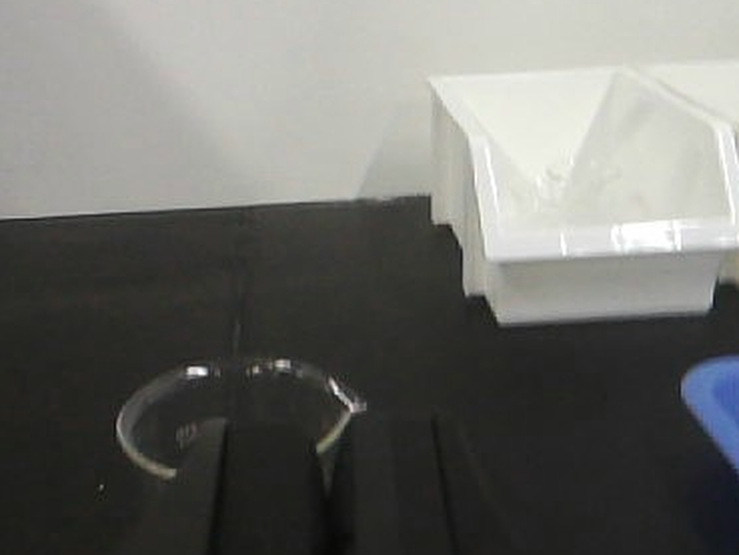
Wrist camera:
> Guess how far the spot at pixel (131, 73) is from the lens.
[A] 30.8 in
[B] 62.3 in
[A]
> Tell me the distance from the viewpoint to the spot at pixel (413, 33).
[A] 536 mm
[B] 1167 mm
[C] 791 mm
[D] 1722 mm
[C]
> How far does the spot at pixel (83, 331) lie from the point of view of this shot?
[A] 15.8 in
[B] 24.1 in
[B]
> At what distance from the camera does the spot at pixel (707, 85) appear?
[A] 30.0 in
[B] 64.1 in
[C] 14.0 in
[A]
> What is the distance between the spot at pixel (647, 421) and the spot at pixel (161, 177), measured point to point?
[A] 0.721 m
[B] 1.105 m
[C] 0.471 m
[C]
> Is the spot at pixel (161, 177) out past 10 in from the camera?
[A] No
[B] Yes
[B]
